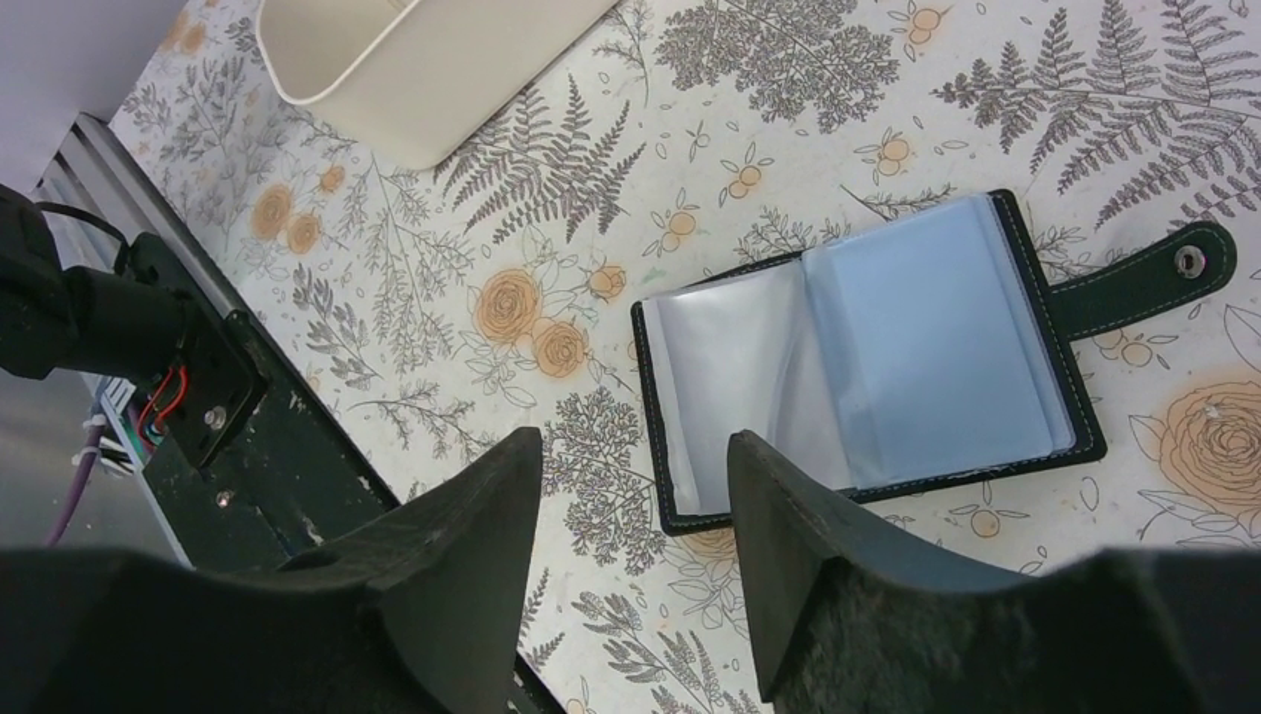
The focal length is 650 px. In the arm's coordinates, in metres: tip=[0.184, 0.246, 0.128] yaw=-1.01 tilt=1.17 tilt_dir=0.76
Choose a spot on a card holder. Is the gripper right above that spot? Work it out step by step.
Card holder: pixel (781, 360)
Going straight down, the gripper lands at: (765, 480)
Error right in the image ≈ 0.011 m
Error up in the image ≈ 0.047 m
Image right, in the arm's axes = (cos(yaw), sin(yaw)) = (cos(-1.01), sin(-1.01)) = (0.532, -0.847)
Image up, in the arm's axes = (-sin(yaw), cos(yaw)) = (0.847, 0.532)
Move = error right * image right + error up * image up = 0.011 * (0.532, -0.847) + 0.047 * (0.847, 0.532) = (0.046, 0.016) m
New position = tip + move = (0.184, 0.246) + (0.046, 0.016) = (0.230, 0.262) m
Distance to move = sqrt(0.046^2 + 0.016^2) = 0.049 m
Lined up (within 0.02 m)? 0.049 >= 0.02, so no
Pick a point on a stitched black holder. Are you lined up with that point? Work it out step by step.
Stitched black holder: pixel (1179, 268)
Going straight down, the gripper lands at: (765, 480)
Error right in the image ≈ 0.137 m
Error up in the image ≈ 0.057 m
Image right, in the arm's axes = (cos(yaw), sin(yaw)) = (cos(-1.01), sin(-1.01)) = (0.532, -0.847)
Image up, in the arm's axes = (-sin(yaw), cos(yaw)) = (0.847, 0.532)
Move = error right * image right + error up * image up = 0.137 * (0.532, -0.847) + 0.057 * (0.847, 0.532) = (0.121, -0.086) m
New position = tip + move = (0.184, 0.246) + (0.121, -0.086) = (0.305, 0.160) m
Distance to move = sqrt(0.121^2 + (-0.086)^2) = 0.148 m
Lined up (within 0.02 m)? 0.148 >= 0.02, so no
